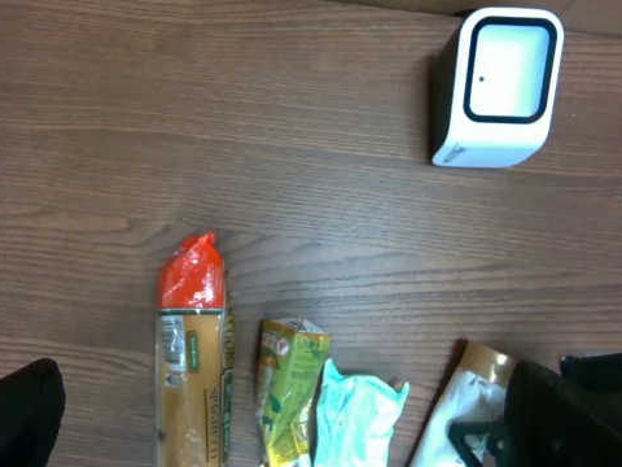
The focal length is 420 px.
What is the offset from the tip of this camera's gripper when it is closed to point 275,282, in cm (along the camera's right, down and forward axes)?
(-2.6, 1.2, 30.8)

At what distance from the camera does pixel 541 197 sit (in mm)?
441

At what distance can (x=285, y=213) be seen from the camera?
0.412 meters

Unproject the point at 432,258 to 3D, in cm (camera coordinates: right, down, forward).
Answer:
(11.7, 2.5, 42.1)

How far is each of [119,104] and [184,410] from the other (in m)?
0.297

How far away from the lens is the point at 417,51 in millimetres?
448

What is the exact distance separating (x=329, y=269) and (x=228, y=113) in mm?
185

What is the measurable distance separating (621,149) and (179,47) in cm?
46.8

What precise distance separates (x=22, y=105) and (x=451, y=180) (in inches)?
17.19

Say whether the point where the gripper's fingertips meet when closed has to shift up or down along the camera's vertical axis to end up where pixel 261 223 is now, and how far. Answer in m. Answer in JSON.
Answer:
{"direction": "up", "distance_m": 0.044}

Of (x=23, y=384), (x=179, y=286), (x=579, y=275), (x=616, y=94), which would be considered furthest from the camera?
(x=616, y=94)

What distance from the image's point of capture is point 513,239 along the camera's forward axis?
43.3 centimetres

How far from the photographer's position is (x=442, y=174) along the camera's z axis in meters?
0.434

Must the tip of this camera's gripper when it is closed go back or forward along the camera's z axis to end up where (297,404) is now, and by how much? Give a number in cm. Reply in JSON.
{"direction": "forward", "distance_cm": 25.0}

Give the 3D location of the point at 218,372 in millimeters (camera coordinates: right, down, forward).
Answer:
(-77, 116, 344)

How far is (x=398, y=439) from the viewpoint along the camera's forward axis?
1.302ft

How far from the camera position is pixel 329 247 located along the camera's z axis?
0.412 metres

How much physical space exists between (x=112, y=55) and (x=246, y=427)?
15.34 inches

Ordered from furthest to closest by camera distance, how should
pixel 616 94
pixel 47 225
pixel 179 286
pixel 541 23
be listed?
1. pixel 616 94
2. pixel 47 225
3. pixel 541 23
4. pixel 179 286

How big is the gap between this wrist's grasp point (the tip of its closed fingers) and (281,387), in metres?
0.254

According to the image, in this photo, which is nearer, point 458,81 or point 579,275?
point 458,81

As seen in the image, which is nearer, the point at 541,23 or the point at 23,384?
the point at 23,384

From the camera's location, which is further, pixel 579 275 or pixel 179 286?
pixel 579 275

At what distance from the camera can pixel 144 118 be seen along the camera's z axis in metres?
0.409

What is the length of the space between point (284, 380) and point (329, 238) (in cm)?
14.3

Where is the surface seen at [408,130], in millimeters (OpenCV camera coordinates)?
(98, -104, 436)

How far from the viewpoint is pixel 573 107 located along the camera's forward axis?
0.458 metres
